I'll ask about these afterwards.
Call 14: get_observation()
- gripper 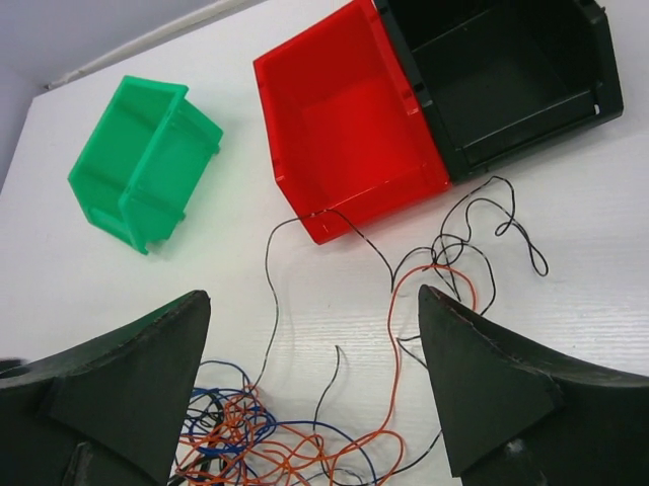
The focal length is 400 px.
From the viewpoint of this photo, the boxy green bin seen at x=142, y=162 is 0.403 meters away.
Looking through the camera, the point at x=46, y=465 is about 0.066 meters away.
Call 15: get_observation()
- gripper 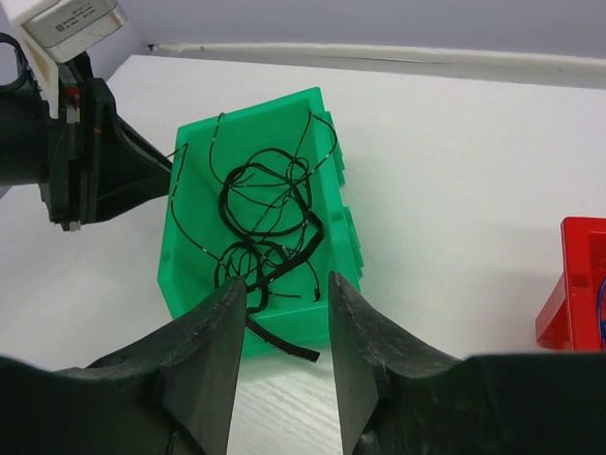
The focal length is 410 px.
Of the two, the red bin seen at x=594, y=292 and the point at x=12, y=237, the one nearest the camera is the red bin seen at x=594, y=292.
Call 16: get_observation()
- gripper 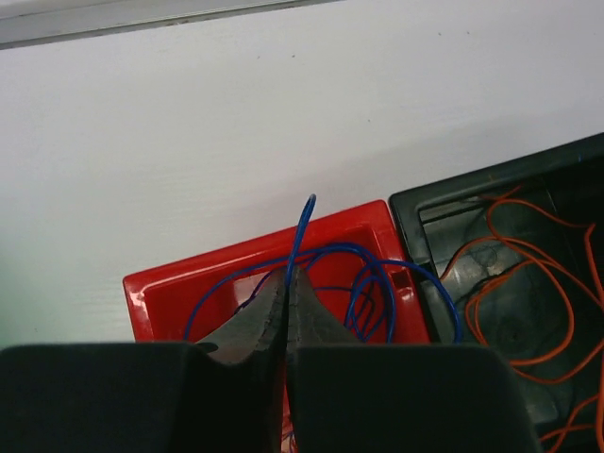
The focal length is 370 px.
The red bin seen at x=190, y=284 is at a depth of 0.159 meters.
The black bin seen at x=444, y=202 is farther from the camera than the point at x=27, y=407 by 0.124 meters.
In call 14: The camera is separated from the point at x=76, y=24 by 0.646 meters.
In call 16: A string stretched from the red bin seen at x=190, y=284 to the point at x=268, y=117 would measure 0.133 meters.
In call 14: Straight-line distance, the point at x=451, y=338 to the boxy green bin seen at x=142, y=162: 0.382 meters.
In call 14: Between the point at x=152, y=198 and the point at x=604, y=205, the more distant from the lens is the point at x=152, y=198.
